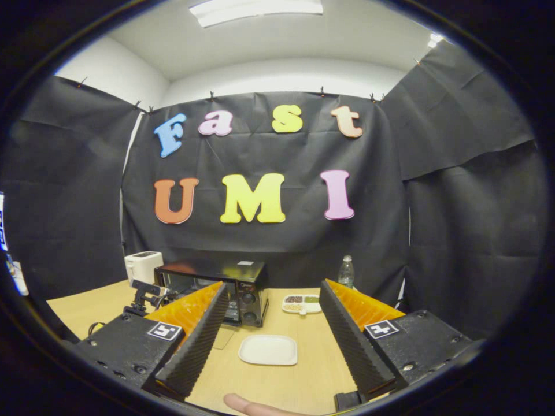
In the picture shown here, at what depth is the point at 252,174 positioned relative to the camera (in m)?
1.05

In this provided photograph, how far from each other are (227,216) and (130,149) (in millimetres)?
992

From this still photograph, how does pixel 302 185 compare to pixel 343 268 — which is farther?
pixel 302 185

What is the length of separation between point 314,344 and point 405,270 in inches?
33.71

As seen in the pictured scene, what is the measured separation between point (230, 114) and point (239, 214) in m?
0.79

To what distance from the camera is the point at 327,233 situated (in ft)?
3.12

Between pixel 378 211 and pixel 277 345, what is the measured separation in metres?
0.93

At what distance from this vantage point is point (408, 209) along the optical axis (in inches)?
36.57

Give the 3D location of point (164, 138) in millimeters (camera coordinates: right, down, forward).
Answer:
(-803, -569, 1063)

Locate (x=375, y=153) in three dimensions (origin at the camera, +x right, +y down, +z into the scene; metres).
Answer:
(0.631, -0.395, 1.028)

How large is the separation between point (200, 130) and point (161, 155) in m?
0.33

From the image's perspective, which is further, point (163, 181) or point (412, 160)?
point (163, 181)

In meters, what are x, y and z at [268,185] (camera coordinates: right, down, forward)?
(-0.050, -0.145, 1.029)

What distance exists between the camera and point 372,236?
3.116 feet

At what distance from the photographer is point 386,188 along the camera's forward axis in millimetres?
980

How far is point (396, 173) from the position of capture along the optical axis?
987 millimetres

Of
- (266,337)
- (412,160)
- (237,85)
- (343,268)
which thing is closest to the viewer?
(266,337)

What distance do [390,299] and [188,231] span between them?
4.349ft

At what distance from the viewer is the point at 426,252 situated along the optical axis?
706 millimetres

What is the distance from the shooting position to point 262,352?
1.072 ft

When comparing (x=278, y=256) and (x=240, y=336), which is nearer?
(x=240, y=336)

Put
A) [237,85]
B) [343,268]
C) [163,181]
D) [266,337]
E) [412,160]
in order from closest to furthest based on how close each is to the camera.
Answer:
[266,337] → [343,268] → [412,160] → [163,181] → [237,85]

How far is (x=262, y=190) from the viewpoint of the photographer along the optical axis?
1.02 meters
